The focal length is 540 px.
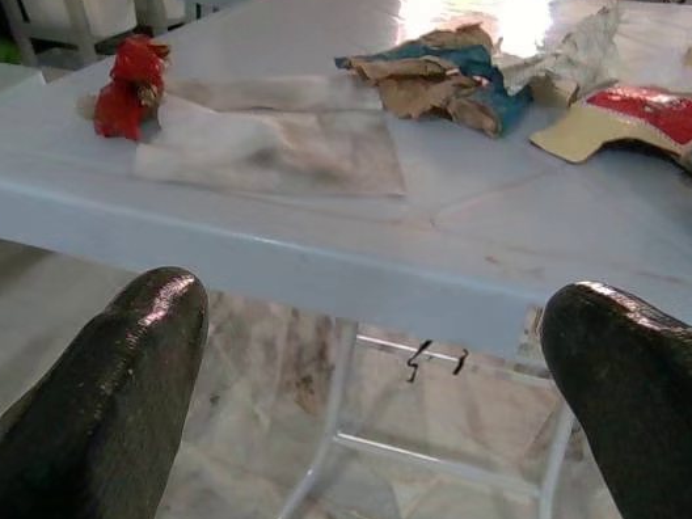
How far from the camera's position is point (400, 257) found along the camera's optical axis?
248 mm

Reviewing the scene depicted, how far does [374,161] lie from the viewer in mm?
321

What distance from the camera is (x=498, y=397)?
107.5 centimetres

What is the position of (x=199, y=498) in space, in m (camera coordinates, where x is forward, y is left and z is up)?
(0.894, 0.246, -0.402)

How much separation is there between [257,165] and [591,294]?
24.1 centimetres

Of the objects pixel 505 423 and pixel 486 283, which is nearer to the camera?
pixel 486 283

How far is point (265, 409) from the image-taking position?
1030 millimetres

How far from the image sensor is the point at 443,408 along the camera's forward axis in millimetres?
1049

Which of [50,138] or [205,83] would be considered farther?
[205,83]

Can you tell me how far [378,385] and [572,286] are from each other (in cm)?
101.8

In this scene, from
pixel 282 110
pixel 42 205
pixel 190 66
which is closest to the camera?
pixel 42 205

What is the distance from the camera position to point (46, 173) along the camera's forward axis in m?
0.297

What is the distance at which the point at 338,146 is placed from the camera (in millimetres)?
332

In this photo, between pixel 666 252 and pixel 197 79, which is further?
pixel 197 79

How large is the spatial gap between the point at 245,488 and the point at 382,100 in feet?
2.476

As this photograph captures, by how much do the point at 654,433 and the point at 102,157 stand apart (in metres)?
0.316

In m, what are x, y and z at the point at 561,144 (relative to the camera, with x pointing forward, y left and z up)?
(0.344, -0.139, 0.074)

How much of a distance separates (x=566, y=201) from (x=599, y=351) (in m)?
0.228

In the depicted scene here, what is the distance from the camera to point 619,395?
0.081 metres

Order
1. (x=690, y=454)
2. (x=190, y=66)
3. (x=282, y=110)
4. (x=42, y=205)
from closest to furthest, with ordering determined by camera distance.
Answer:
(x=690, y=454)
(x=42, y=205)
(x=282, y=110)
(x=190, y=66)

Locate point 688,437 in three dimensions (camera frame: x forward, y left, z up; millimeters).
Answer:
(66, -42, -22)

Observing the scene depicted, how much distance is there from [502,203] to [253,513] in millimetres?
781

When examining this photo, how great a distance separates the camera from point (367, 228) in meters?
0.265
